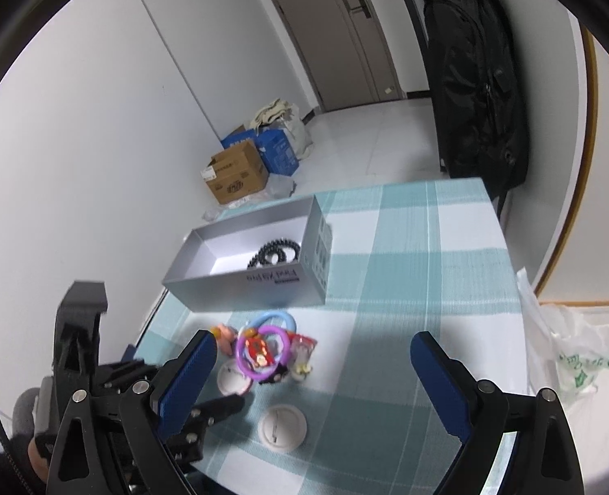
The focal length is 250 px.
camera-to-spot at pixel x=263, y=115 distance: 134.1 cm
farther from lens, the spot at pixel x=260, y=173 or the spot at pixel x=314, y=153: the spot at pixel x=314, y=153
straight-line distance the spot at pixel x=260, y=173 to the spot at pixel x=263, y=115: 46.7 cm
the spot at pixel x=472, y=356 vs the spot at pixel x=320, y=49 farther: the spot at pixel x=320, y=49
distance camera to the spot at pixel x=461, y=288: 18.3 cm
the spot at pixel x=489, y=221 depth: 21.5 cm
